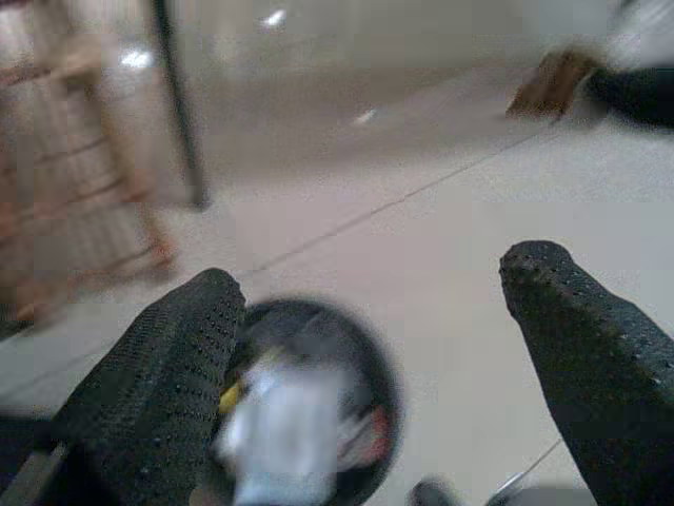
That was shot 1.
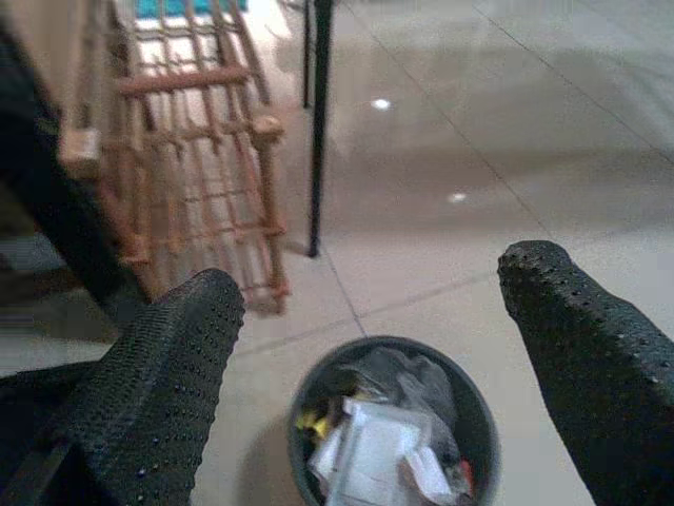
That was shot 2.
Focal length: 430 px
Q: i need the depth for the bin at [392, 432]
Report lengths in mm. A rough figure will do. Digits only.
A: 551
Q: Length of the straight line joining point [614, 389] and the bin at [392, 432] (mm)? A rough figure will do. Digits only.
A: 532
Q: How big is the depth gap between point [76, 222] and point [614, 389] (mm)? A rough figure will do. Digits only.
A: 479
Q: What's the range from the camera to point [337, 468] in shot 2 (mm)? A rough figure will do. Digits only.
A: 554
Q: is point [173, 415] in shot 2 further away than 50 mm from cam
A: yes
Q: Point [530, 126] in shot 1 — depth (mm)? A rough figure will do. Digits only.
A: 1075
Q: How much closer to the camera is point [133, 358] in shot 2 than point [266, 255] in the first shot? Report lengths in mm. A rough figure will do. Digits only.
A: 743
